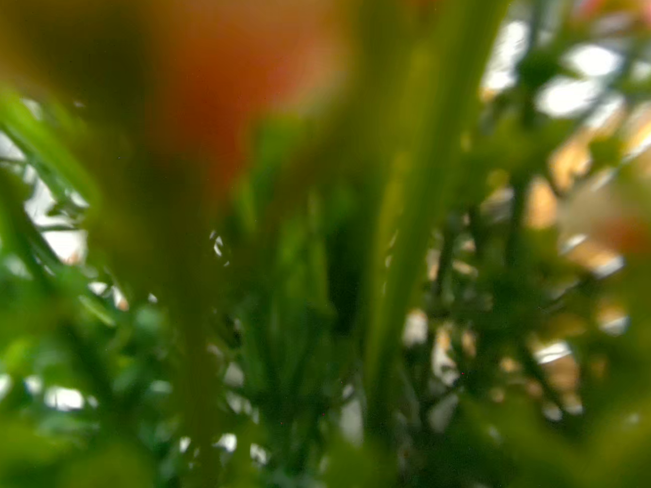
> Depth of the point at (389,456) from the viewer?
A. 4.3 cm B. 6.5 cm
B
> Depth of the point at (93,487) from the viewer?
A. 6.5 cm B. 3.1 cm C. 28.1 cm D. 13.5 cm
A
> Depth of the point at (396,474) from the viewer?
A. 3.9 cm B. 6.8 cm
B
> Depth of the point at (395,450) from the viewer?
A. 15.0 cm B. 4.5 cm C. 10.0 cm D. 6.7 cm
D
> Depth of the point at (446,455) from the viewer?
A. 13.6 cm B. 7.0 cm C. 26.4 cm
B
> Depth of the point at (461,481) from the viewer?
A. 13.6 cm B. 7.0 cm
B
